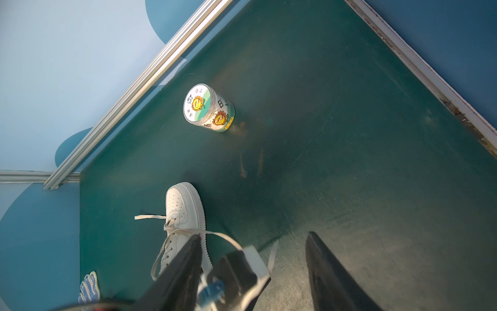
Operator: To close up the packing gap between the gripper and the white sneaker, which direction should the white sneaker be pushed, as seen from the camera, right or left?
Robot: right
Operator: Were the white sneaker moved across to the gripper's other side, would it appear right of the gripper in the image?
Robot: yes
